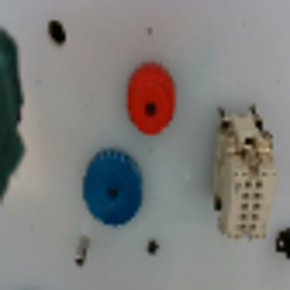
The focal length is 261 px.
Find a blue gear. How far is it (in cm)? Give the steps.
Location: (108, 184)
Opposite edges: (84, 186), (139, 186)
Span in the image = 139 − 84 = 55 px
Physical span ≈ 5.7 cm
Distance = focal length × physical span ÷ span in the image = 261 × 5.7 ÷ 55 = 27.0 cm
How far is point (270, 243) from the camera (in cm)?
28.6
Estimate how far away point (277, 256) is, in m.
0.295
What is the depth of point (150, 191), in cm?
27.0
